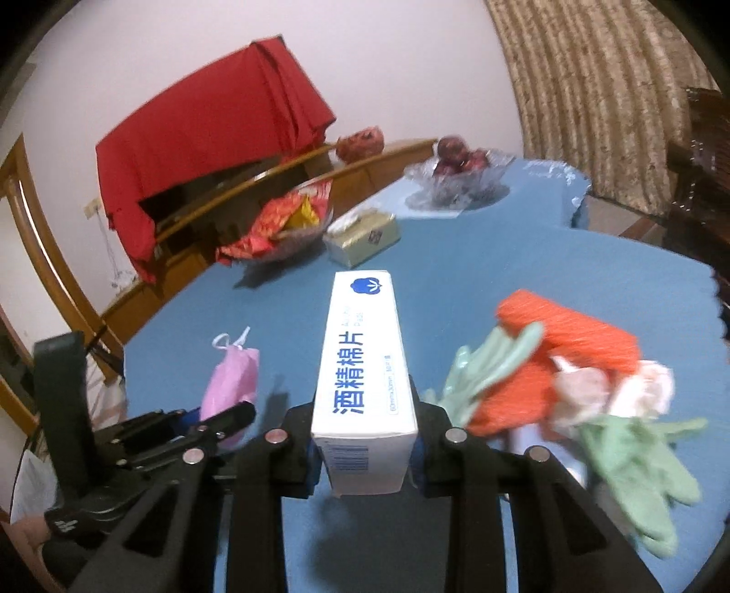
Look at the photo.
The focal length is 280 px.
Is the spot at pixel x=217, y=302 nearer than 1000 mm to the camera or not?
yes
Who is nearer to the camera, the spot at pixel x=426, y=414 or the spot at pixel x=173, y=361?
the spot at pixel x=426, y=414
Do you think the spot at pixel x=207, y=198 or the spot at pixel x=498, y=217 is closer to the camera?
the spot at pixel x=498, y=217
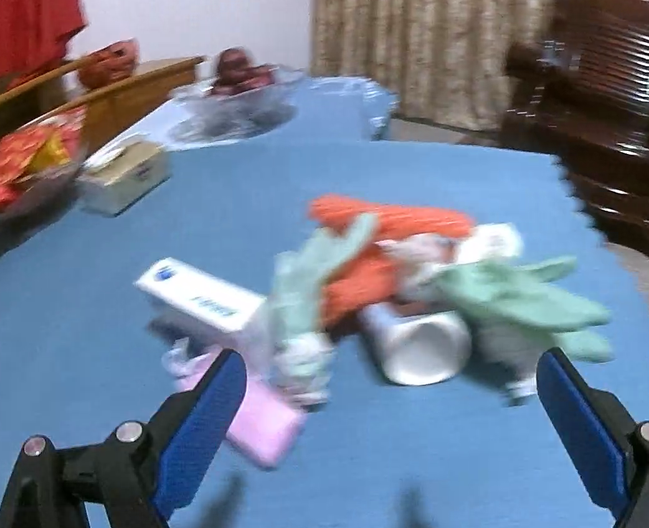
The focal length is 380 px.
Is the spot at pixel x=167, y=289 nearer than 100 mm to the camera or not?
no
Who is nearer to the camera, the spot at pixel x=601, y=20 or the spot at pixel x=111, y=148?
the spot at pixel x=111, y=148
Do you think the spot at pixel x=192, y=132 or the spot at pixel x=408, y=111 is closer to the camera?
the spot at pixel x=192, y=132
